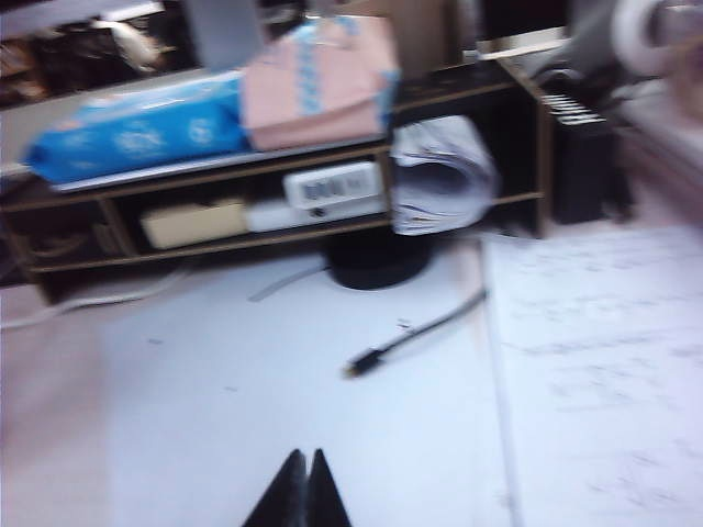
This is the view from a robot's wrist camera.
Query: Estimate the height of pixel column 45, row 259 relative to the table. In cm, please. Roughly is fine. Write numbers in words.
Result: five centimetres
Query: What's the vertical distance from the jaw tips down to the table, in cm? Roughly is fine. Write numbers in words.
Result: sixteen centimetres
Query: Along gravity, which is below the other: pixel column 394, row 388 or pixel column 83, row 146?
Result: pixel column 394, row 388
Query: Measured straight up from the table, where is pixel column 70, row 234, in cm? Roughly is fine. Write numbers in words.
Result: seven centimetres
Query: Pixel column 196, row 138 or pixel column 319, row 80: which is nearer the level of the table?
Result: pixel column 196, row 138
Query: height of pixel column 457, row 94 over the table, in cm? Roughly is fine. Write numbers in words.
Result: eleven centimetres
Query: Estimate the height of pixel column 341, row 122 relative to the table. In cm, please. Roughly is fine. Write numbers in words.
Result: thirteen centimetres
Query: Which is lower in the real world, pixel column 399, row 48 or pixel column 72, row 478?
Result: pixel column 72, row 478
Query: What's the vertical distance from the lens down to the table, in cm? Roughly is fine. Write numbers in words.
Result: twenty-four centimetres
